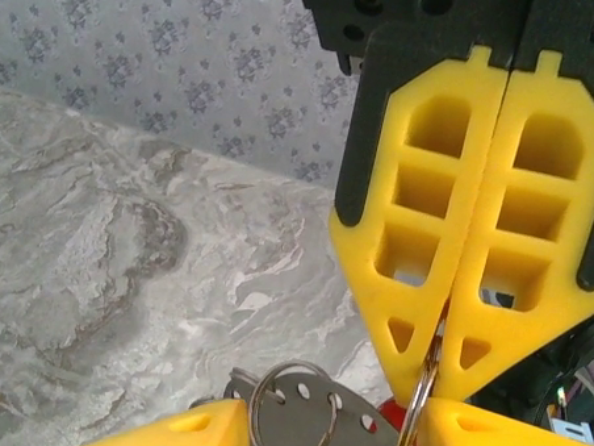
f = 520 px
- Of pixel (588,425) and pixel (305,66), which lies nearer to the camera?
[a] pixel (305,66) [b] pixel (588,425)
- b
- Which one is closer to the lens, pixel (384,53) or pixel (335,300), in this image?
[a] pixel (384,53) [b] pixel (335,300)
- a
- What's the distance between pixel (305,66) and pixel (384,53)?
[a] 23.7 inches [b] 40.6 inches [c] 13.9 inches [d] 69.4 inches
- a
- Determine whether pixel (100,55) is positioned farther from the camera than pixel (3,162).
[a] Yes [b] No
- a
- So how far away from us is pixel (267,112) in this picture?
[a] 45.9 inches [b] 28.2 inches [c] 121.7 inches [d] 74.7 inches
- b
